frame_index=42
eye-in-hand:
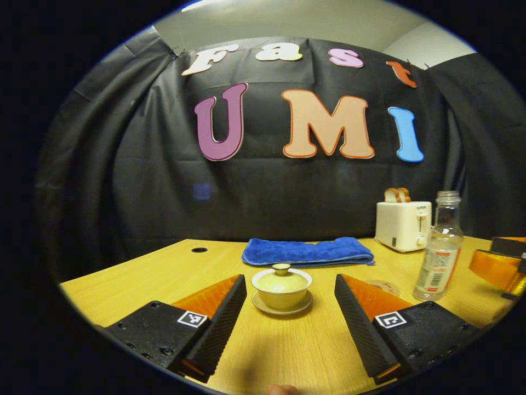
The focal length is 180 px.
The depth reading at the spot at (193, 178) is 648 millimetres.
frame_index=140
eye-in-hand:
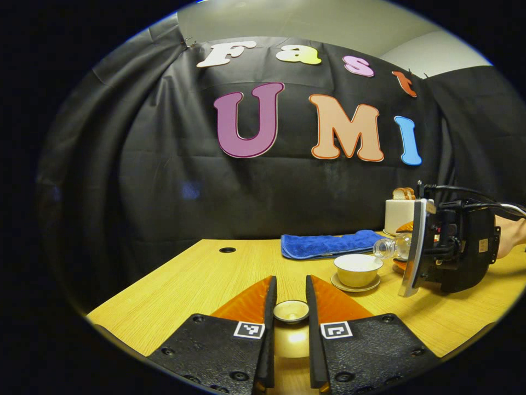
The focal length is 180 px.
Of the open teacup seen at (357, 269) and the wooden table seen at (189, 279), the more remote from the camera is the wooden table.
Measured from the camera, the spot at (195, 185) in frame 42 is 650 millimetres away.
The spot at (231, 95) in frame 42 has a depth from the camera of 484 millimetres.
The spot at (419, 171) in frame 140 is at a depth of 580 millimetres.
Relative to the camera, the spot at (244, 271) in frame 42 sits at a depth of 375 millimetres.
